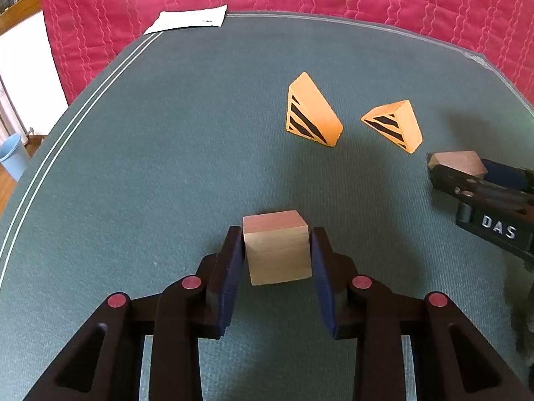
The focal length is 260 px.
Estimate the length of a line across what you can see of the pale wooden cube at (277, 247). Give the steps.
Physical span ≈ 3.5 cm
Edges: (273, 212), (282, 282)
Span in pixels = √((282 - 273)² + (282 - 212)²) = 71 px
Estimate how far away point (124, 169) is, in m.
0.177
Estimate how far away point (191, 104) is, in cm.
23.4
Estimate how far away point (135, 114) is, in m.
0.223
